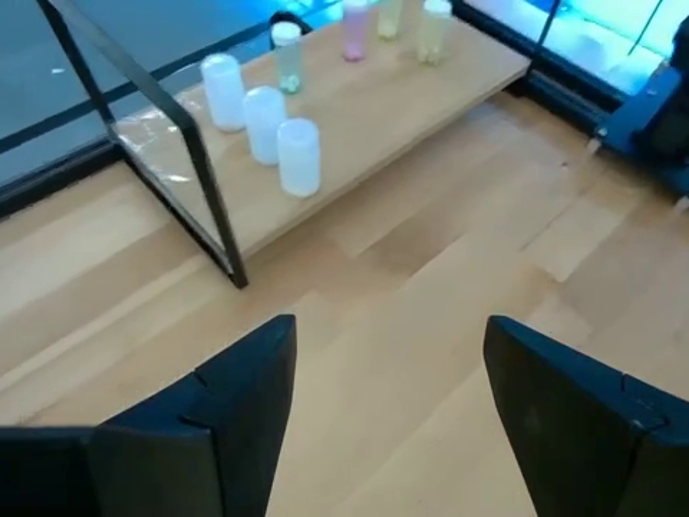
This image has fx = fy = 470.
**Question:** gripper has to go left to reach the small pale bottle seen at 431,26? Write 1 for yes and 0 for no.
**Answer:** 0

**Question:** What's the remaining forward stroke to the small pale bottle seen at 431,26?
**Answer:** 42.5 centimeters.

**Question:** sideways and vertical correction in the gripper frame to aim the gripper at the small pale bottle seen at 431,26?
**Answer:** Right by 7.3 centimeters; up by 12.0 centimeters.

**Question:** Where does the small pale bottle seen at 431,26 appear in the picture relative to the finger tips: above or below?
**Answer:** Above.

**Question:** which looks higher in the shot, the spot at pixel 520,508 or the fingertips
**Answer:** The fingertips.

